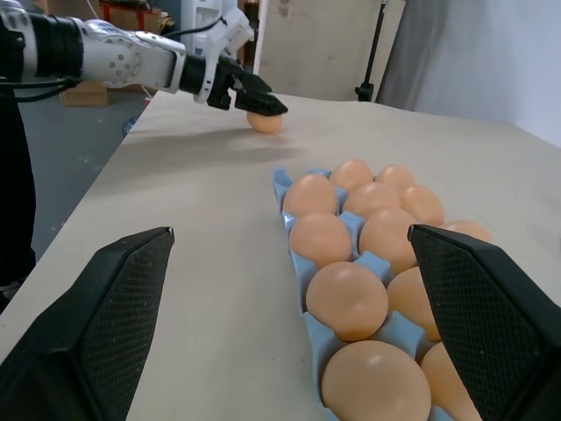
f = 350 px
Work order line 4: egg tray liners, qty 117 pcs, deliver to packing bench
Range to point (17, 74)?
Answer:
Roughly 32.1 centimetres.
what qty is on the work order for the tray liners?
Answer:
117 pcs
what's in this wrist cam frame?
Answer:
A pale tabletop with brown eggs in a blue-grey tray, two dark gripper fingers in the foreground, and another robot arm at the back reaching down to an egg.
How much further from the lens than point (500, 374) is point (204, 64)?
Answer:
35.0 centimetres.
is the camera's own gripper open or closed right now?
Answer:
It's open, with the two fingers well apart.
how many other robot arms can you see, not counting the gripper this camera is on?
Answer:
One
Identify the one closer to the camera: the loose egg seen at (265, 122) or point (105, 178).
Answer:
Looks like point (105, 178).
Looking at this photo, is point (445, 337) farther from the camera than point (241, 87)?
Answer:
no
